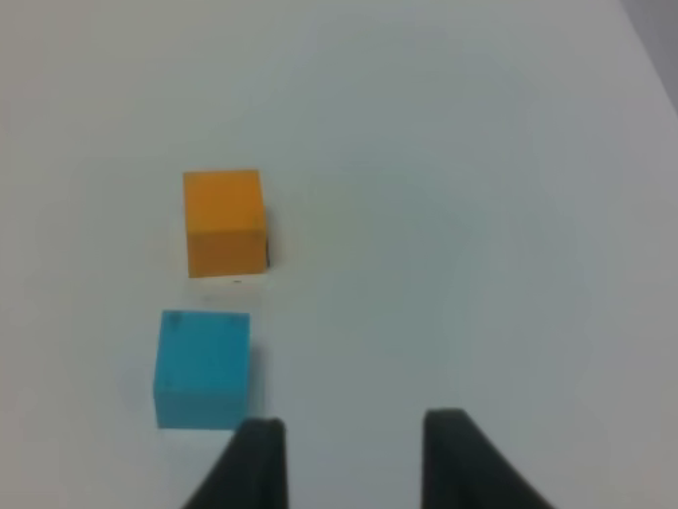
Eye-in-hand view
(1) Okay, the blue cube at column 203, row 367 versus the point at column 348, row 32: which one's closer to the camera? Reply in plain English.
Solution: Of the blue cube at column 203, row 367 and the point at column 348, row 32, the shallower in depth is the blue cube at column 203, row 367.
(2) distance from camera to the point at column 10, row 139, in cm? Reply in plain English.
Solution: The point at column 10, row 139 is at a depth of 47.6 cm.
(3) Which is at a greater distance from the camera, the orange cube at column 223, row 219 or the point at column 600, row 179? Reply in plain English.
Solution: Checking the orange cube at column 223, row 219 against the point at column 600, row 179, the farther from the camera turns out to be the point at column 600, row 179.
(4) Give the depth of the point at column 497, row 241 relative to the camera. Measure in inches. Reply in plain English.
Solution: Looking through the camera, the point at column 497, row 241 is about 18.3 in away.
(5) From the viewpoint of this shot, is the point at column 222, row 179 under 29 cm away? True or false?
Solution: false
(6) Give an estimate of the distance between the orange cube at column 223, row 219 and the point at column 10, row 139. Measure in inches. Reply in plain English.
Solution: The 3D distance between the orange cube at column 223, row 219 and the point at column 10, row 139 comes to 6.4 in.
